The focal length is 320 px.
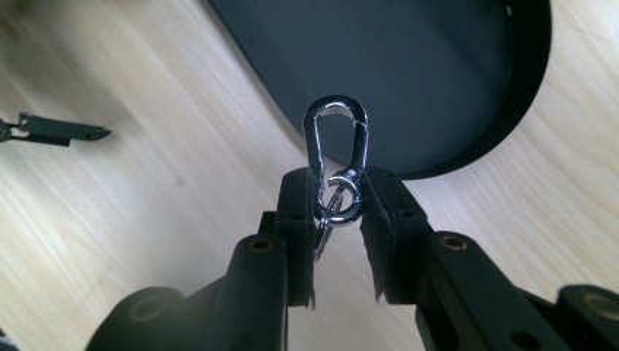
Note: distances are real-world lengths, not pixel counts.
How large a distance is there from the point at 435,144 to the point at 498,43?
72mm

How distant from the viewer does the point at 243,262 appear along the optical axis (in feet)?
0.215

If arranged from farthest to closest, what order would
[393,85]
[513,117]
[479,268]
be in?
[393,85]
[513,117]
[479,268]

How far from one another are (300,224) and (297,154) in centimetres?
12.6

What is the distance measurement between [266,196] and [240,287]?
0.469 feet

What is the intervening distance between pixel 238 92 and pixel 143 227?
105 millimetres

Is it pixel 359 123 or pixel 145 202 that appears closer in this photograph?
pixel 359 123

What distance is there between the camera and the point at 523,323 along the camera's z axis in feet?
0.161

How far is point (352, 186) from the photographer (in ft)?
0.346

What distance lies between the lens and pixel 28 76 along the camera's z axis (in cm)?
19.7

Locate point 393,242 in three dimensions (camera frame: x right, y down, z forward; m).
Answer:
(0.020, 0.016, 0.076)

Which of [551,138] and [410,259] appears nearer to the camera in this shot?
[410,259]

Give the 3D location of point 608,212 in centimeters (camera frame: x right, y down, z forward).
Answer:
(19.3, 2.4, 20.3)

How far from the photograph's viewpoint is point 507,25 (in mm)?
193

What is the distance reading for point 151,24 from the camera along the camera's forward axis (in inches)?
7.69

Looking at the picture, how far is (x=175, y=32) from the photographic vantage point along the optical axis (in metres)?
0.195

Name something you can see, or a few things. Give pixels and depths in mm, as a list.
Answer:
- black tray (438, 88): 197 mm
- silver clip (336, 157): 200 mm

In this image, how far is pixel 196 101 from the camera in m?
0.198
